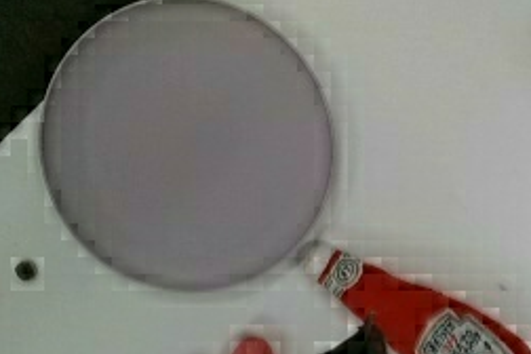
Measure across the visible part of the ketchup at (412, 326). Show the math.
Physical span ≈ 5.5 cm
Endpoints: (398, 350), (434, 290)
Span in pixels = sqrt((434 - 398)^2 + (350 - 290)^2) = 70 px
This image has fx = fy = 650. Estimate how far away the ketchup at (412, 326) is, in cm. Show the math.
Distance from the camera = focal length * physical span / span in pixels = 650 * 5.5 / 70 = 51.1 cm
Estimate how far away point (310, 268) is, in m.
0.555
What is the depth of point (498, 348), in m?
0.505
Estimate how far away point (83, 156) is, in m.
0.519
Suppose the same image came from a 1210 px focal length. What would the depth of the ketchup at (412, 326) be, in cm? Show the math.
Distance from the camera = focal length * physical span / span in pixels = 1210 * 5.5 / 70 = 95.1 cm
